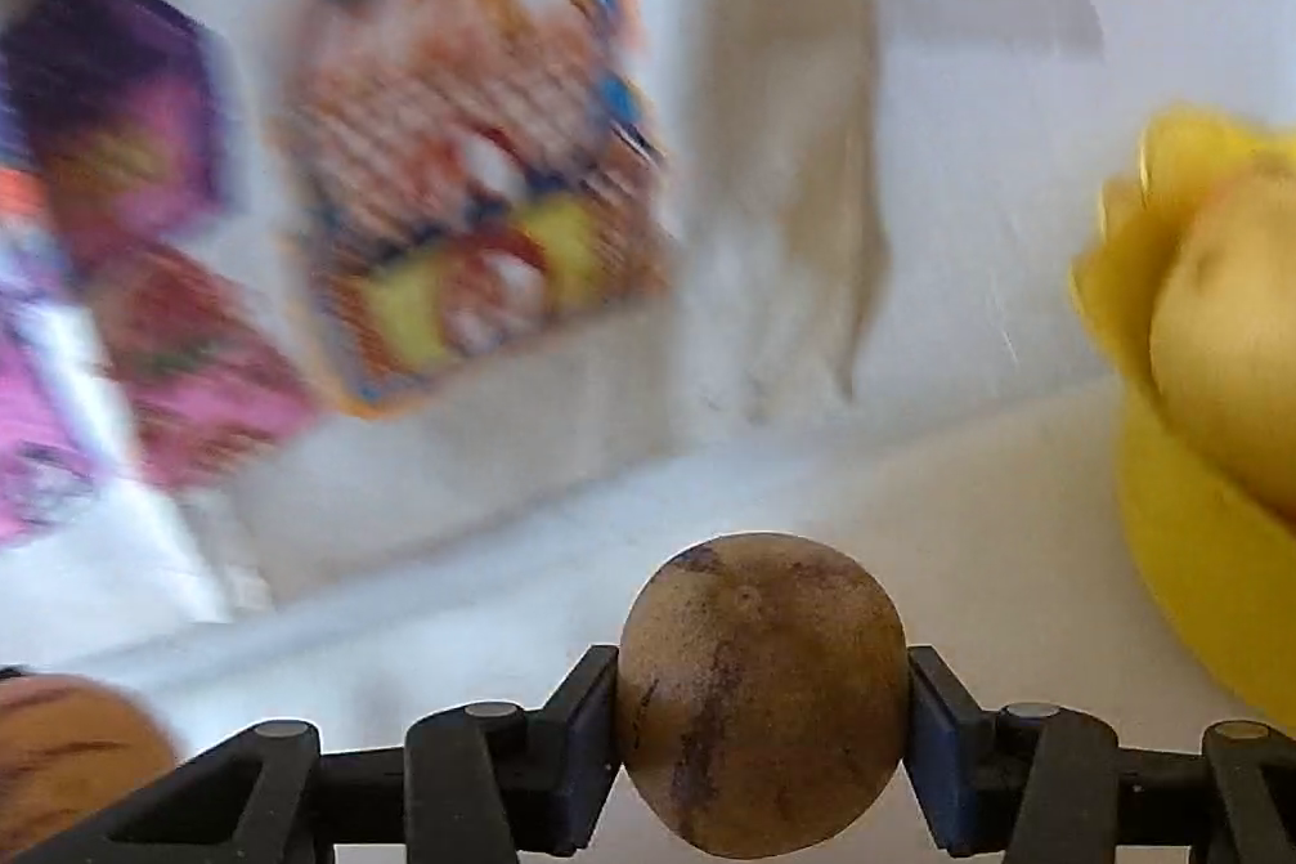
### What's the depth to the round yellow fruit at <1291, 339>?
14.9 cm

### Before I do anything, I need to know how wide the brown speckled round fruit at <762, 676> is.
3.7 cm

### How far is the brown speckled round fruit at <762, 676> from me, looking through this camera?
11.4 cm

